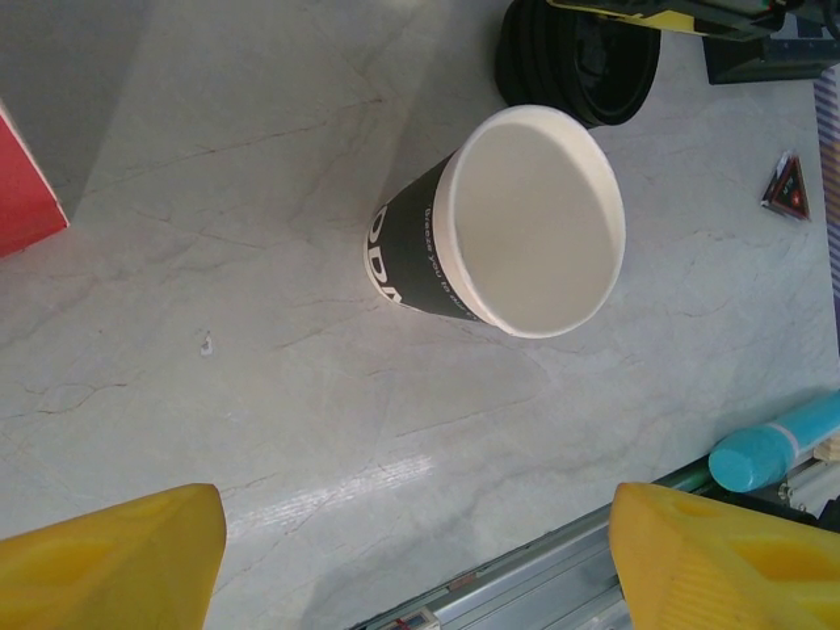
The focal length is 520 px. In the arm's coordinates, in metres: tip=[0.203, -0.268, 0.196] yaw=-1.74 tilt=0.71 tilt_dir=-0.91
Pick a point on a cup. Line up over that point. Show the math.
Cup: pixel (526, 229)
Going straight down, the gripper lands at: (229, 407)
Gap right in the picture ~ 0.114 m
Gap up in the picture ~ 0.081 m
Picture right, in the arm's axes = (cos(yaw), sin(yaw)) = (cos(-1.74), sin(-1.74)) = (-0.168, -0.986)
Picture up, in the arm's axes = (-sin(yaw), cos(yaw)) = (0.986, -0.168)
Move = gap right * picture right + gap up * picture up = 0.114 * (-0.168, -0.986) + 0.081 * (0.986, -0.168) = (0.061, -0.126) m
Target = tip + move = (0.203, -0.268) + (0.061, -0.126) = (0.264, -0.394) m
Length of the move = sqrt(0.061**2 + (-0.126)**2) = 0.140 m
Already lined up (within 0.02 m)? 0.140 >= 0.02, so no
